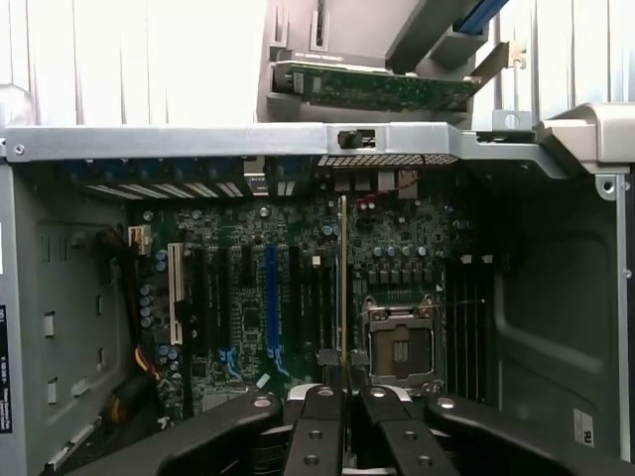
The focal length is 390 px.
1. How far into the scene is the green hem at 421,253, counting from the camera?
not visible
2. Point to the green motherboard, then give the depth in centimeters.
249,298, 34.7 centimeters
